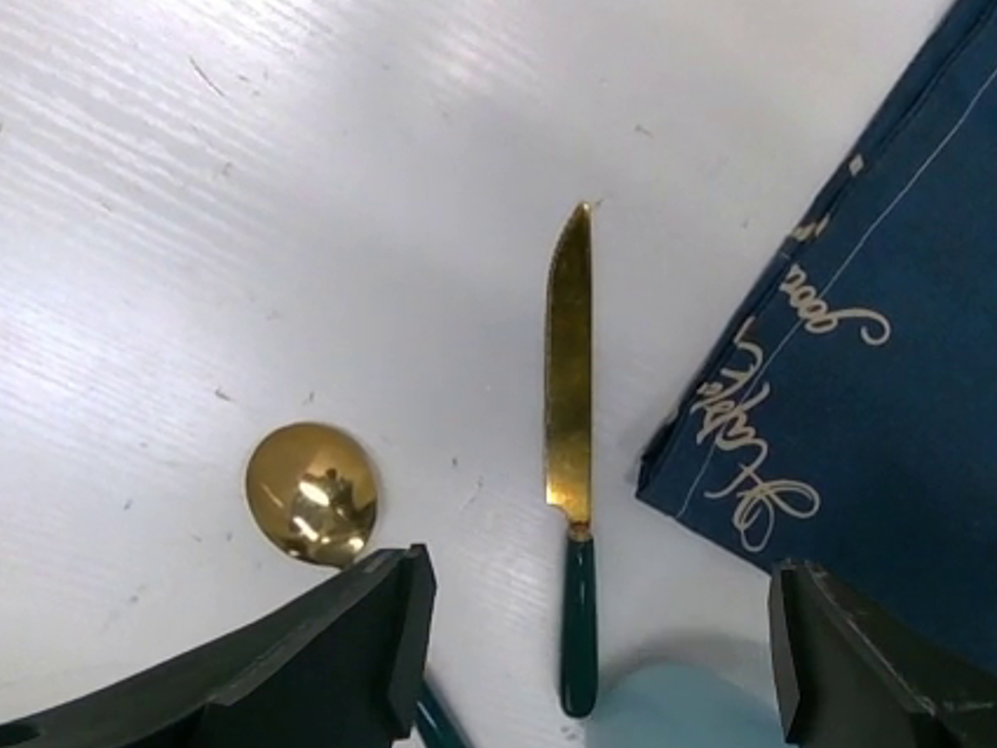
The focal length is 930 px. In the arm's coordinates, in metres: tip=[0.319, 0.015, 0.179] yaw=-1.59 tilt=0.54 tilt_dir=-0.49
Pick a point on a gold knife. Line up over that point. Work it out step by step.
Gold knife: at (566, 404)
Going straight down, the gripper lands at: (478, 326)
Offset right in the picture ≈ 0.029 m
Offset up in the picture ≈ -0.028 m
Picture right, in the arm's axes = (cos(yaw), sin(yaw)) = (cos(-1.59), sin(-1.59)) = (-0.019, -1.000)
Picture up, in the arm's axes = (-sin(yaw), cos(yaw)) = (1.000, -0.019)
Move = offset right × picture right + offset up × picture up = 0.029 × (-0.019, -1.000) + (-0.028) × (1.000, -0.019) = (-0.029, -0.028) m
Goal = tip + move = (0.319, 0.015) + (-0.029, -0.028) = (0.290, -0.013) m
Distance to move = √((-0.029)² + (-0.028)²) = 0.040 m
Lined up to begin with (within 0.02 m)? 0.040 ≥ 0.02, so no
